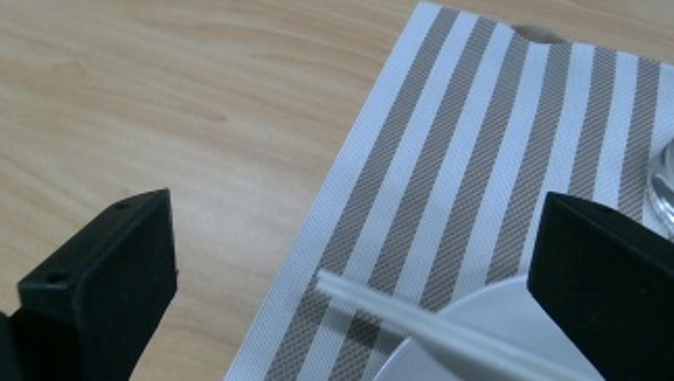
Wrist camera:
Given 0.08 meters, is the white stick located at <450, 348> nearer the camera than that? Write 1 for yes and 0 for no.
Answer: 0
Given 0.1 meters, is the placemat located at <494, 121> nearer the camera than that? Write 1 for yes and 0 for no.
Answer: 0
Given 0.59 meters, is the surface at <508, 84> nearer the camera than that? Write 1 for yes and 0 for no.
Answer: 1
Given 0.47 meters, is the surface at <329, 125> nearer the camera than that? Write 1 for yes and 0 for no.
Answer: 1
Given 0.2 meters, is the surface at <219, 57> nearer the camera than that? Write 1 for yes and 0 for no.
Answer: 0
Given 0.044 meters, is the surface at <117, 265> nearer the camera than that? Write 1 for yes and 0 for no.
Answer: 0
